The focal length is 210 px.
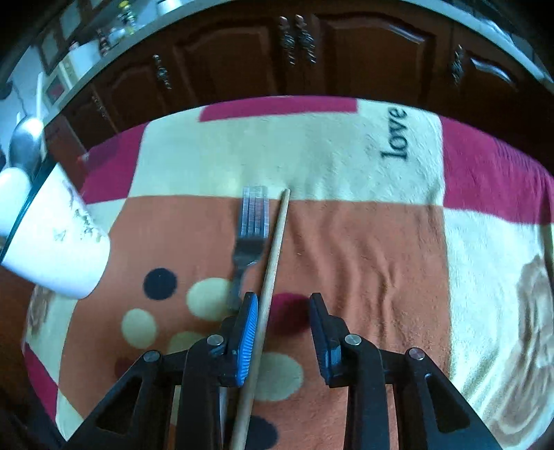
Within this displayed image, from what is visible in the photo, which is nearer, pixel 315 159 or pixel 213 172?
pixel 315 159

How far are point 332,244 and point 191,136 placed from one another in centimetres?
18.1

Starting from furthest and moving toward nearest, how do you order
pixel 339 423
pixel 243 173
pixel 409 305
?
pixel 243 173, pixel 409 305, pixel 339 423

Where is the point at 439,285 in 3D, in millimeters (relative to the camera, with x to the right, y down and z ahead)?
(113, 27, 118)

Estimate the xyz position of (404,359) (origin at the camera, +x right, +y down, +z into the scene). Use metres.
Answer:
(0.051, 0.046, 0.066)

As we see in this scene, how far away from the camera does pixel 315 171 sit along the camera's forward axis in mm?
168

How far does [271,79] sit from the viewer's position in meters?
0.447

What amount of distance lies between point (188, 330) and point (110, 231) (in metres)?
0.170

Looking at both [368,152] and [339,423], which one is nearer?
[339,423]

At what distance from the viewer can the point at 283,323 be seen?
0.124 meters

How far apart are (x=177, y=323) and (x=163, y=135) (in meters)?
0.210

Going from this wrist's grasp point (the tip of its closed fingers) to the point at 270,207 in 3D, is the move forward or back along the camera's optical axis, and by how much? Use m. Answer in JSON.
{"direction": "forward", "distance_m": 0.039}

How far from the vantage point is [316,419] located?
9.1cm

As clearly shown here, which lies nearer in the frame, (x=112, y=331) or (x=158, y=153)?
(x=112, y=331)

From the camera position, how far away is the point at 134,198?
0.211 m

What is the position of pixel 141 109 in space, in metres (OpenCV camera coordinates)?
(-0.510, -0.508, 0.547)

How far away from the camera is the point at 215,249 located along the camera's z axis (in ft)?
0.521

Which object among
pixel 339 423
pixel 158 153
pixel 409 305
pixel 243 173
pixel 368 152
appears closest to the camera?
pixel 339 423

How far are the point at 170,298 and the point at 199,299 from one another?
2.6 centimetres

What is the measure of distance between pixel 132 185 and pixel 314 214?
0.225 metres

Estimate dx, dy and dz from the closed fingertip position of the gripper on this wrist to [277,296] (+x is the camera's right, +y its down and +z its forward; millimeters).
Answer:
(-2, -5, 4)

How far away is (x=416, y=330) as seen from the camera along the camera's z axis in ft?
0.351

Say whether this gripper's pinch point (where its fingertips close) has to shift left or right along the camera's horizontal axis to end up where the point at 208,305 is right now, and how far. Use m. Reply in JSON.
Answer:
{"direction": "left", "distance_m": 0.049}

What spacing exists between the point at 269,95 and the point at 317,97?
17.28 inches

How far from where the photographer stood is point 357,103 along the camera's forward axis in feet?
0.501

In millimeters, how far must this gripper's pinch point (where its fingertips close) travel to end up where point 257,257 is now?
37

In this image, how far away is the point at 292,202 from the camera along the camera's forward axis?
0.551 ft
